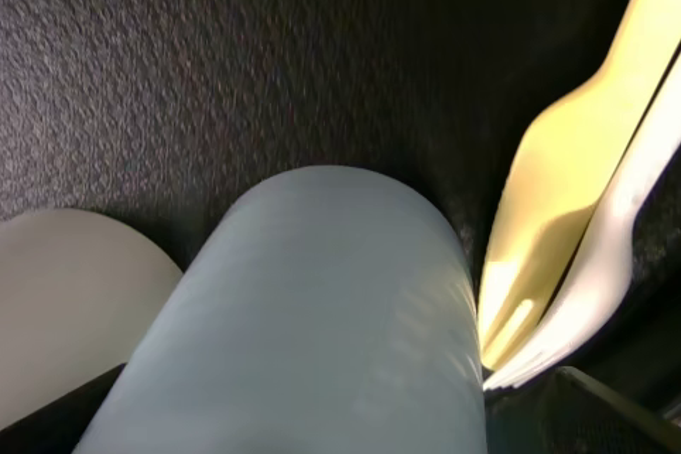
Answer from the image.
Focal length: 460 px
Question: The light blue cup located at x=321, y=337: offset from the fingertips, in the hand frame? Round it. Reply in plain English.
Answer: To get to the light blue cup located at x=321, y=337: 0 cm left, 2 cm up and 1 cm back.

